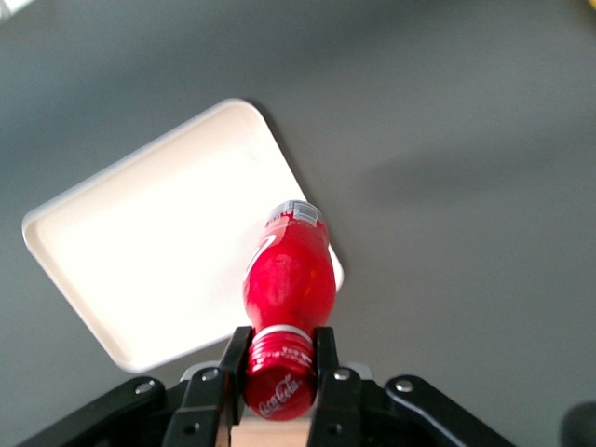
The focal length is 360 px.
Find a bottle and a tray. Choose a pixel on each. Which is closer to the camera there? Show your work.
Bottle: pixel (289, 279), depth ≈ 16.0 cm
Tray: pixel (148, 252), depth ≈ 45.9 cm
Compare the depths: 16.0 < 45.9
Closer: bottle
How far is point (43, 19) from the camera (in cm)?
38.8
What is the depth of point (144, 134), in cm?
41.6
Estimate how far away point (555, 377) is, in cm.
47.5
